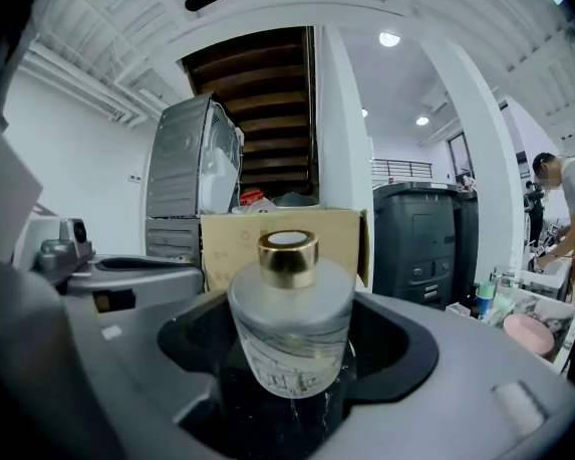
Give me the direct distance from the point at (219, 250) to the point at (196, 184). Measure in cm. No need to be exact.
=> Around 52 cm.
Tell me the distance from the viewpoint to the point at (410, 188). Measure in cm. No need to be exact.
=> 63 cm from the camera.
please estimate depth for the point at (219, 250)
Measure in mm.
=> Estimated at 467 mm.
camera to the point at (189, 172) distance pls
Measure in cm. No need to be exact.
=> The depth is 75 cm.
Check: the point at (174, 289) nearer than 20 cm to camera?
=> Yes
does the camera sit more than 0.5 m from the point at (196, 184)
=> Yes
